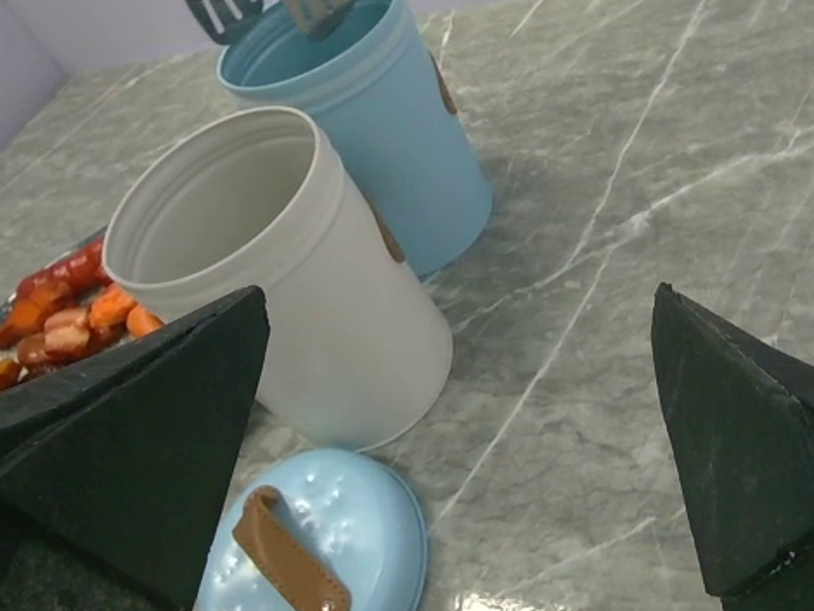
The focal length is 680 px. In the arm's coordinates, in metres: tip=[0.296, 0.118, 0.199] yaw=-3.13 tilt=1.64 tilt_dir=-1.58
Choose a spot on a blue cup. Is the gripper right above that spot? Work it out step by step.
Blue cup: at (371, 104)
Going straight down, the gripper lands at: (628, 573)
Gap right in the image ≈ -0.078 m
Gap up in the image ≈ 0.191 m
Image right, in the arm's axes = (cos(yaw), sin(yaw)) = (cos(-3.13), sin(-3.13)) = (-1.000, -0.012)
Image up, in the arm's axes = (-sin(yaw), cos(yaw)) = (0.012, -1.000)
Move = gap right * image right + gap up * image up = -0.078 * (-1.000, -0.012) + 0.191 * (0.012, -1.000) = (0.080, -0.190) m
Target = tip + move = (0.296, 0.118) + (0.080, -0.190) = (0.376, -0.072) m
Distance to move = sqrt(0.080^2 + (-0.190)^2) = 0.206 m
Lined up (within 0.02 m)? 0.206 >= 0.02, so no
